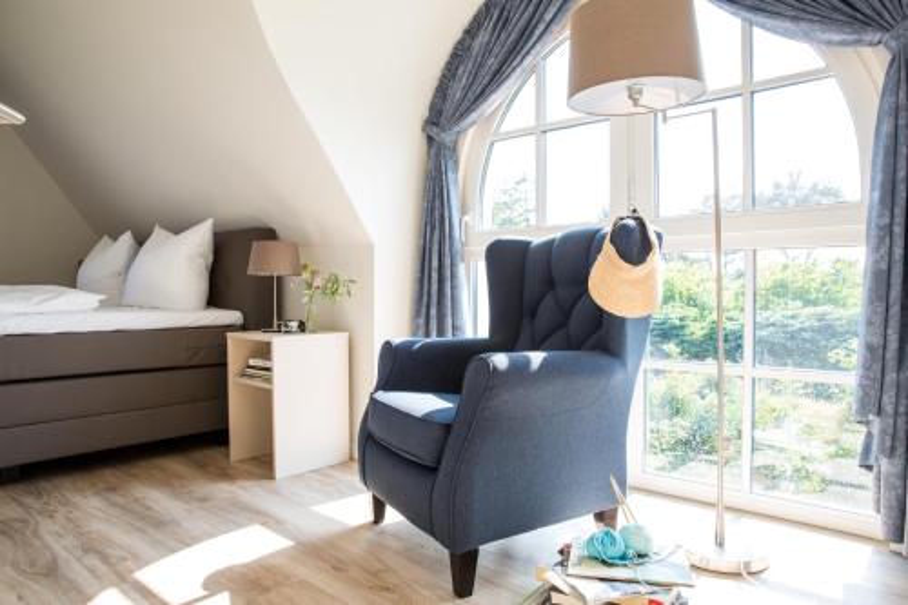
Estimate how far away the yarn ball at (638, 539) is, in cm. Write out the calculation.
Edges: (629, 522), (646, 556)
True size ≈ 7.2 cm
Apparent size = √((646 - 629)² + (556 - 522)²) = 38 px
Focal length ≈ 650 px
Distance from the camera = focal length · true size / apparent size = 650 · 7.2 / 38 = 123.2 cm
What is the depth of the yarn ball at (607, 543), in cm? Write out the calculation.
Edges: (583, 551), (630, 551)
True size ≈ 8.7 cm
Apparent size = 630 - 583 = 47 px
Distance from the camera = focal length · true size / apparent size = 650 · 8.7 / 47 = 120.3 cm
